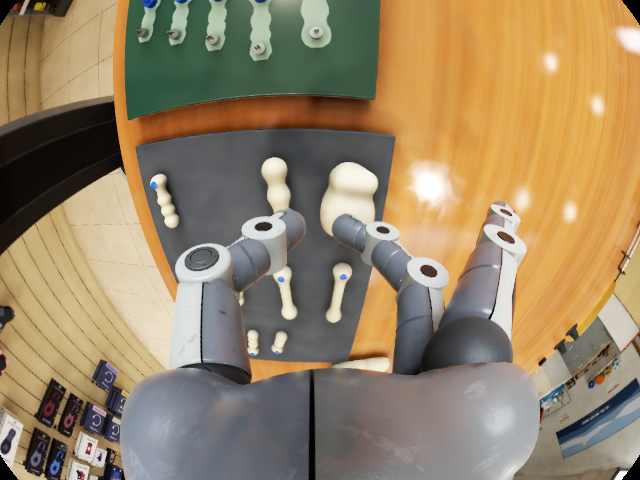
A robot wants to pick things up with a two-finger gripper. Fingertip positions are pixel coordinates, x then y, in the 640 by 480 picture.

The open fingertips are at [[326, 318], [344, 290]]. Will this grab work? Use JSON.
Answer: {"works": false, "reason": "finger_hits_object"}

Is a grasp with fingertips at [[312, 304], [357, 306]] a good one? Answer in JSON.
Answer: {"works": true}

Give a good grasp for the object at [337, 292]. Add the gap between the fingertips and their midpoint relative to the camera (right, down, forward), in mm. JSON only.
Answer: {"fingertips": [[324, 290], [350, 291]], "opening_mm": 34, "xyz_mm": [22, 64, 288]}

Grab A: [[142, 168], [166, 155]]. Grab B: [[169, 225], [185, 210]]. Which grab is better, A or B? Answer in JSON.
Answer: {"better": "B", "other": "misses"}

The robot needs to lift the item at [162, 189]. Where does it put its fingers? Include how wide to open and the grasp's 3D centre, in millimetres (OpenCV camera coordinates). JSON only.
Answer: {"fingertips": [[147, 191], [191, 207]], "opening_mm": 60, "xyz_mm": [-165, -44, 213]}

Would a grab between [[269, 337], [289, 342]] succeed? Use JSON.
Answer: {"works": true}

